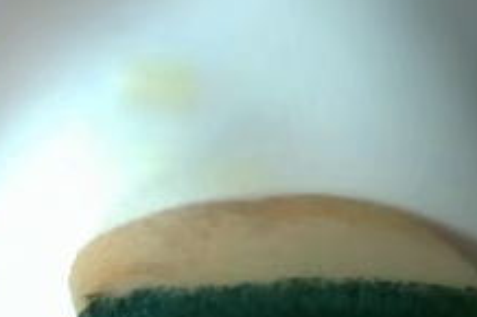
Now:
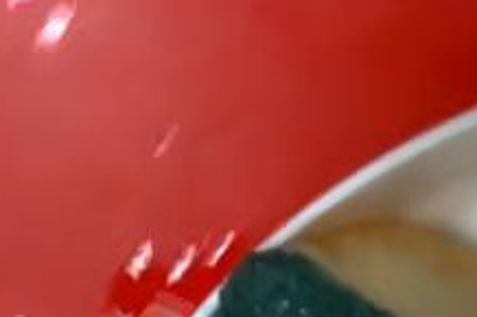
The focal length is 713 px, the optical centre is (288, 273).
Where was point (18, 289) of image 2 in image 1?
out of view
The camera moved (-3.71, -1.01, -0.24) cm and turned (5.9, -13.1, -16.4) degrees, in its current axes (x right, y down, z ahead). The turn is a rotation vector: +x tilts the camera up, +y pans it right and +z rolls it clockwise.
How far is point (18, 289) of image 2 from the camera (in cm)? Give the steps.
In image 1: out of view, so can't triangulate
Estimated depth ≈ 11.7 cm
